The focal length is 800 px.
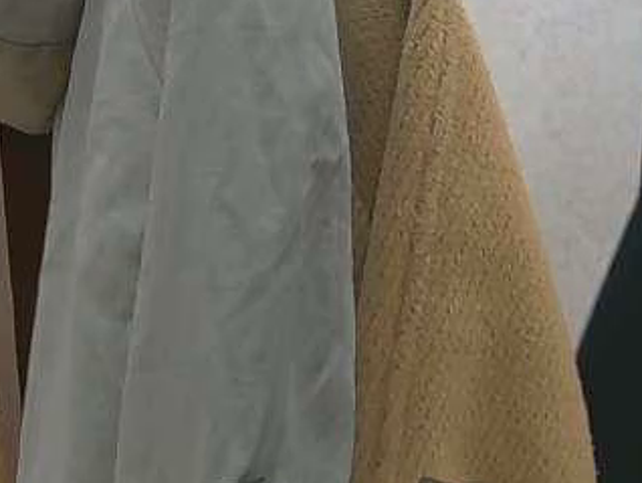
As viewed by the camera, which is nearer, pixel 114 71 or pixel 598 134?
pixel 114 71

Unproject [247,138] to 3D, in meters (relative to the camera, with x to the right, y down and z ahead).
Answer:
(-0.019, -0.026, 0.205)

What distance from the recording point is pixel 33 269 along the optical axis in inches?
16.38

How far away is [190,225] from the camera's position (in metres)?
0.202

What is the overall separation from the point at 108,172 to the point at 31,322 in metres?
0.206

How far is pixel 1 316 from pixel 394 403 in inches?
9.29

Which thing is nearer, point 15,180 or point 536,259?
point 536,259

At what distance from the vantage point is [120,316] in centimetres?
24.0

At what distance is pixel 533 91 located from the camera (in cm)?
187.4

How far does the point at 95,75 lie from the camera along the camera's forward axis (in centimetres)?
28.1

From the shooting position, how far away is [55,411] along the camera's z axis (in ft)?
0.887

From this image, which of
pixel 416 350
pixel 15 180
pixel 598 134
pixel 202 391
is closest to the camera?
pixel 202 391

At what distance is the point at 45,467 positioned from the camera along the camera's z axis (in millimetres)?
275

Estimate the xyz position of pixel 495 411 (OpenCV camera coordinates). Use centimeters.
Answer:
(6.8, 6.6, 30.3)

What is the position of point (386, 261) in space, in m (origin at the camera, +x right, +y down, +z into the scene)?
(0.025, 0.008, 0.302)

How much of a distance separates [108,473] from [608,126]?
1734 millimetres

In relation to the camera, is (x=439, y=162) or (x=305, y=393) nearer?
(x=305, y=393)

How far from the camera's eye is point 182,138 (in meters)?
0.203

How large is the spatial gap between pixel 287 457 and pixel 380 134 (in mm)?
150

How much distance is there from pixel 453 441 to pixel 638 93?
1.635 metres

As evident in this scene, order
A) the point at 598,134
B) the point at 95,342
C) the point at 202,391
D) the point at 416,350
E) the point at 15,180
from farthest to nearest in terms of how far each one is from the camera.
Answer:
the point at 598,134 > the point at 15,180 > the point at 416,350 > the point at 95,342 > the point at 202,391

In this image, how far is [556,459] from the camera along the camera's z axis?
30.6 cm

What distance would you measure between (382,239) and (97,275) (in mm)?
110
